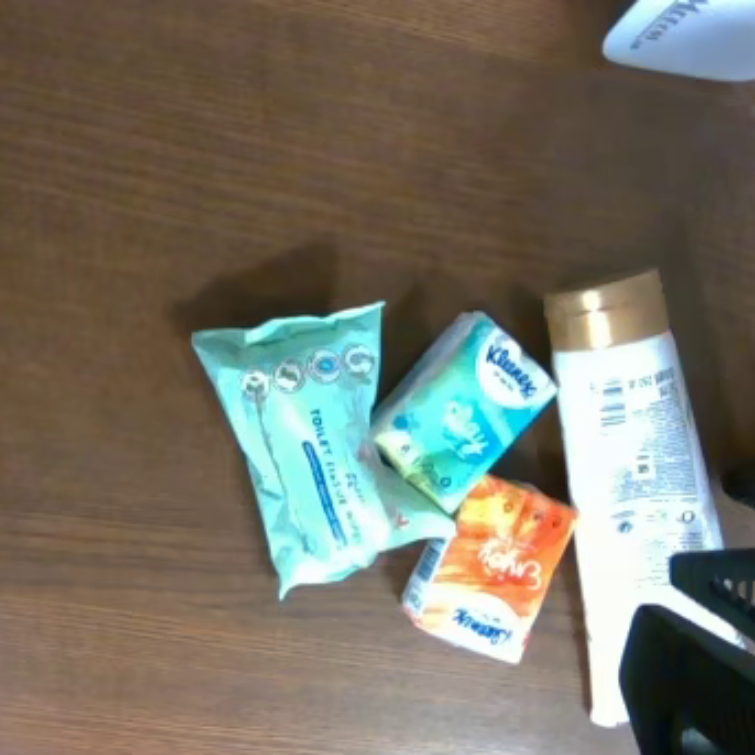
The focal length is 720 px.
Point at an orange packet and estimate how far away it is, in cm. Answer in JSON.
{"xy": [476, 593], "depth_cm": 31.5}
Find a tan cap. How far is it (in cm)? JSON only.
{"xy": [608, 315], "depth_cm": 31.3}
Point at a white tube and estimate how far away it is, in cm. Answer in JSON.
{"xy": [641, 494], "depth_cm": 31.7}
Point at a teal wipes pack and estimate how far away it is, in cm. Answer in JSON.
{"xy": [296, 370], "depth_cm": 29.6}
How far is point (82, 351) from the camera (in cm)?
31.7
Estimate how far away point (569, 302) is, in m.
0.320
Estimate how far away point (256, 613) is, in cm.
33.1
